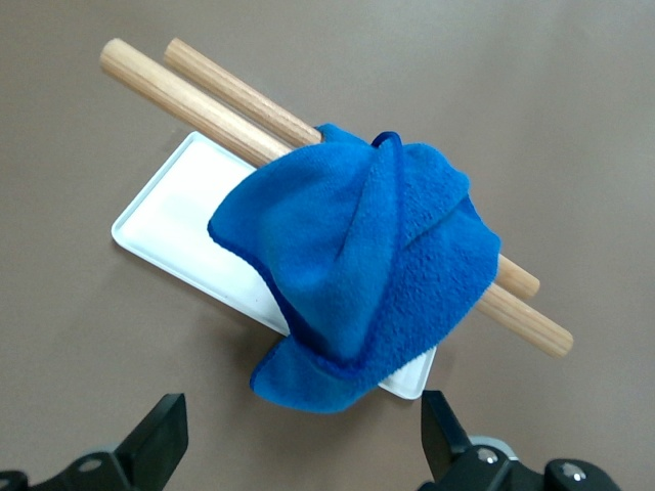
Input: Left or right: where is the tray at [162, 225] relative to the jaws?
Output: Left.
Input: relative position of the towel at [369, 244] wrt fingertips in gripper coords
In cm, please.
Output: Right 2.4 cm / up 6.6 cm / back 1.9 cm.
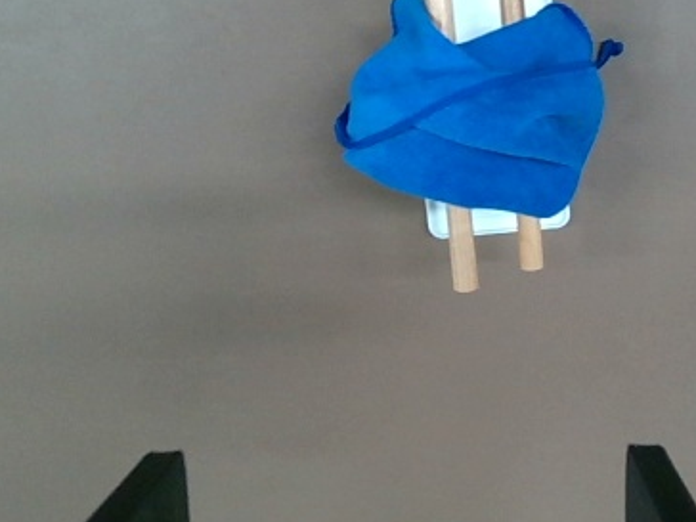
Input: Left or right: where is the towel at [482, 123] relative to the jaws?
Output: Right.
